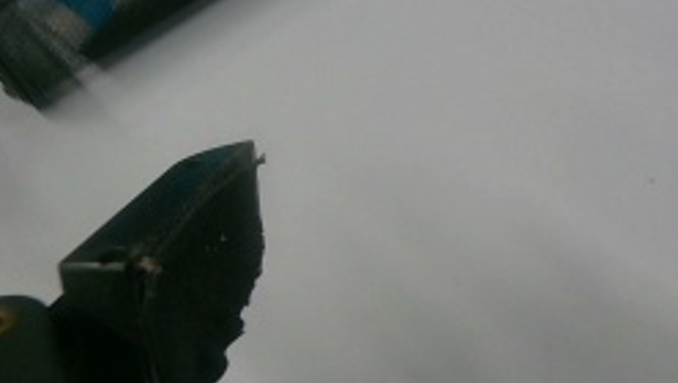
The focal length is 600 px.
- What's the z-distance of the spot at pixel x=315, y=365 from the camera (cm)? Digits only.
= 21.5
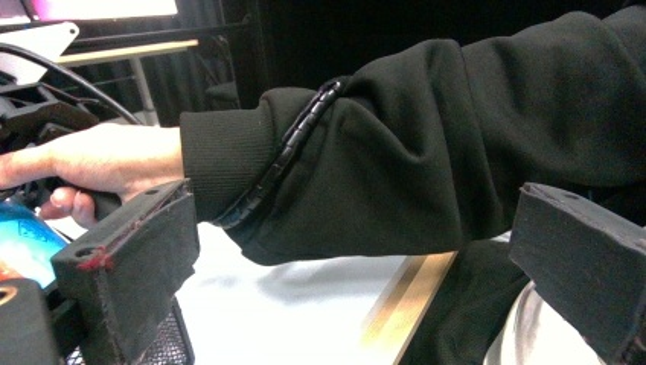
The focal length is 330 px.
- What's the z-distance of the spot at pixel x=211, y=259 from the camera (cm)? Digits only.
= 33.5
